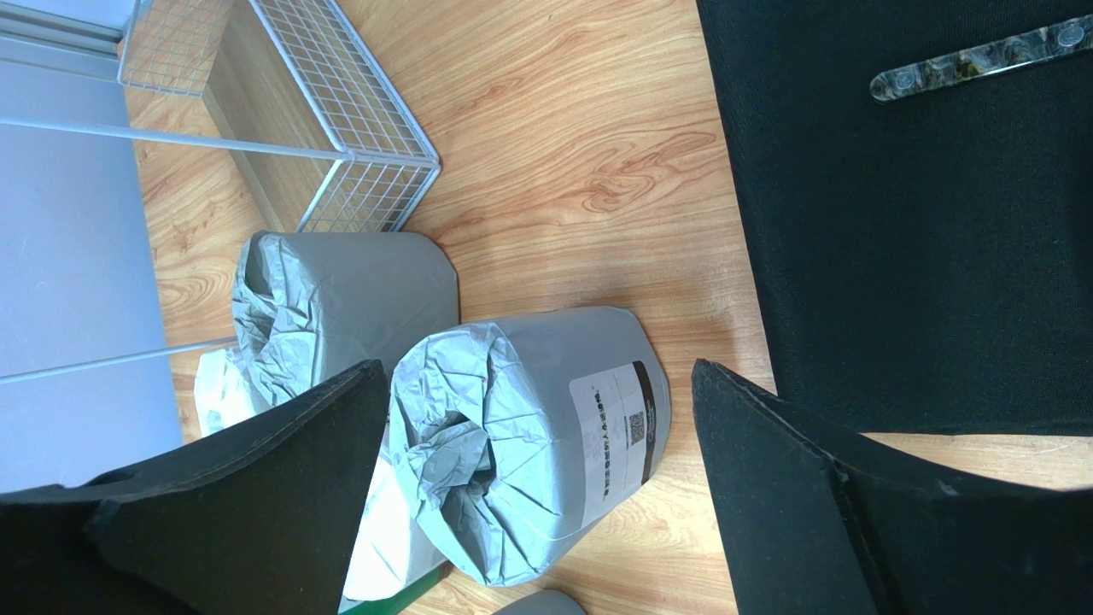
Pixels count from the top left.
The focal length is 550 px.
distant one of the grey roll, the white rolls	the white rolls
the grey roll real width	9.9 centimetres
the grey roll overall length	14.1 centimetres
